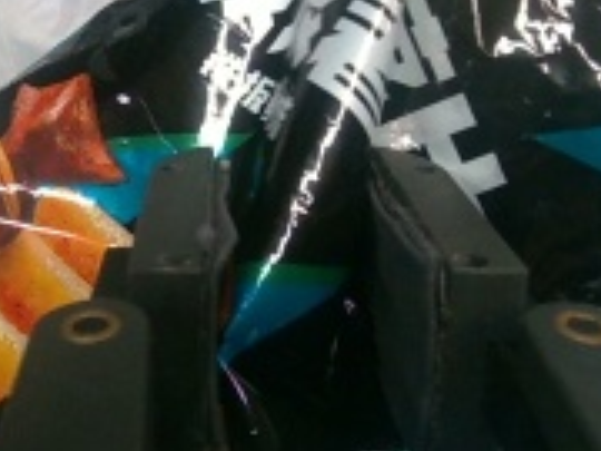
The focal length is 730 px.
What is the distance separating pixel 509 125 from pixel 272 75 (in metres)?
0.037

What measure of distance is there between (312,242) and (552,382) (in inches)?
1.50

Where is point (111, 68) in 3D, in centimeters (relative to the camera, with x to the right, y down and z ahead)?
(-3.4, -2.8, 12.7)

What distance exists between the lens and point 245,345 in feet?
0.311

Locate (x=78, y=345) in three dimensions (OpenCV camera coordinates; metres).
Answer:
(-0.021, 0.011, 0.066)

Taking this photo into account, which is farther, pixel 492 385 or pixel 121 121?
pixel 121 121

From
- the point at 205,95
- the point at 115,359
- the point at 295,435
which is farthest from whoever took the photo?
the point at 205,95

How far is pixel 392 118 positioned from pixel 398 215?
0.082 feet

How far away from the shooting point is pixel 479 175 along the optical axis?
0.358ft

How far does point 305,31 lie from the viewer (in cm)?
11.5

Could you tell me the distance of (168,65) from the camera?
0.122m

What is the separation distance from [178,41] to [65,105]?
0.024 m

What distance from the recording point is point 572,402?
64 millimetres

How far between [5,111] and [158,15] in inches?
1.40

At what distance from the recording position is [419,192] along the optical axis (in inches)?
3.57

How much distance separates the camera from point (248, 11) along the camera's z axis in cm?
12.3

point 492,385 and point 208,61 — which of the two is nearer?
point 492,385

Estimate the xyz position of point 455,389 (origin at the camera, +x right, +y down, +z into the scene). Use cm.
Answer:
(1.6, 1.7, 7.9)

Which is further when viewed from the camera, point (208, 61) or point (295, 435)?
point (208, 61)

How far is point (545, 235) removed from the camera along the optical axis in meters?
0.112

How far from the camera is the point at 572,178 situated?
0.359 feet

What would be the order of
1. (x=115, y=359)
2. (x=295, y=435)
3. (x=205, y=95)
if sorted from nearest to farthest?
(x=115, y=359), (x=295, y=435), (x=205, y=95)
